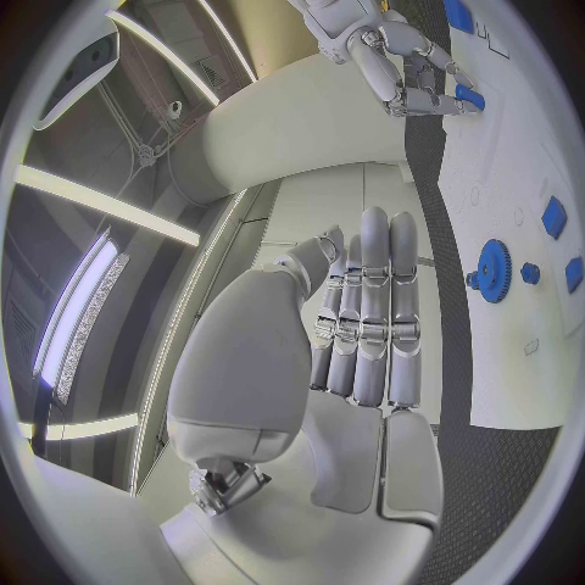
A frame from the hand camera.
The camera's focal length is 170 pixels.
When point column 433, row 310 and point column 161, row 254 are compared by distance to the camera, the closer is point column 433, row 310.
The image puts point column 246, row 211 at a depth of 195 cm.
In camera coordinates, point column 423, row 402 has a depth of 62 cm.
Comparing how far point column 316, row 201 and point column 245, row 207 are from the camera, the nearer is point column 316, row 201.
